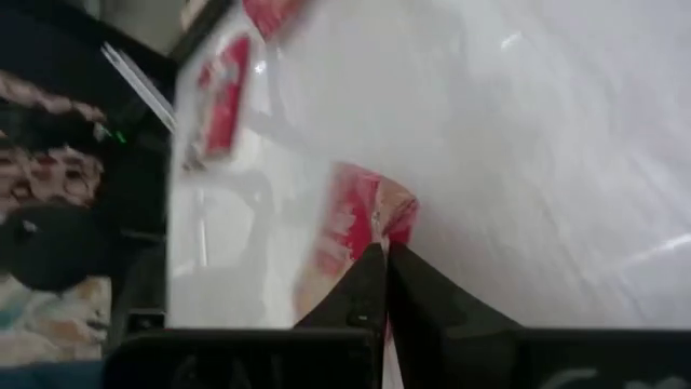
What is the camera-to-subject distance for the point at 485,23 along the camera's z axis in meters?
0.22

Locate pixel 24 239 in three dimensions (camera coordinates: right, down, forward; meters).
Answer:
(-0.941, 0.123, 1.007)

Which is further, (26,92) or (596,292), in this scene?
(26,92)

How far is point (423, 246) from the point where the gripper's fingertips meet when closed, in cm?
10.4

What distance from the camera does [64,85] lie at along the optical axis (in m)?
0.57

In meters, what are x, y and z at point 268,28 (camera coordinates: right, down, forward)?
(-0.087, -0.186, 0.383)

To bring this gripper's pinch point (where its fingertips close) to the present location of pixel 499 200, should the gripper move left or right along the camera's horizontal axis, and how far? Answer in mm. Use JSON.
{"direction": "right", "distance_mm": 70}

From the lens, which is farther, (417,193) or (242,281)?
(242,281)

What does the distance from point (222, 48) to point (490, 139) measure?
42.2 centimetres

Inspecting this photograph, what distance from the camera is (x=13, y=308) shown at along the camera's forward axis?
1.61 m

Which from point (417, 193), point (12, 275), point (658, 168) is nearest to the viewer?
point (658, 168)

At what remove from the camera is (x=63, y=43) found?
50.7cm

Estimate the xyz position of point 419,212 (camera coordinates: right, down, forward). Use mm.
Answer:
(44, 9, 214)

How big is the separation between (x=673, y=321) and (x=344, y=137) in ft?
0.70

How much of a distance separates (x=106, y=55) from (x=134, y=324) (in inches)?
16.39

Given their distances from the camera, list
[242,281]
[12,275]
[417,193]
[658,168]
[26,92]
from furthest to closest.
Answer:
[12,275]
[26,92]
[242,281]
[417,193]
[658,168]

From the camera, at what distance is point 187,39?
1.866 feet

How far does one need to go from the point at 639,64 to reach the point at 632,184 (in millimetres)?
59

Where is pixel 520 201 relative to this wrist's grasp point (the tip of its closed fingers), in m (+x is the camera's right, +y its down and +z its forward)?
(0.078, -0.016, 0.069)

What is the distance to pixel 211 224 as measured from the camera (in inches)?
14.73

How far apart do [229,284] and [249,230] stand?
0.05 meters

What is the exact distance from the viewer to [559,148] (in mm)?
173

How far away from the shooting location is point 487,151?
0.20m

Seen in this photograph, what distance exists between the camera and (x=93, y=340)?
1.78 metres

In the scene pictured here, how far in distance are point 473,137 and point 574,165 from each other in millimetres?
56

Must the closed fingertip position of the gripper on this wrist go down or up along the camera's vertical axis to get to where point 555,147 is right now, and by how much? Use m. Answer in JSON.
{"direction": "up", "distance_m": 0.043}

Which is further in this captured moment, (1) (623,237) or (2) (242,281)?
(2) (242,281)
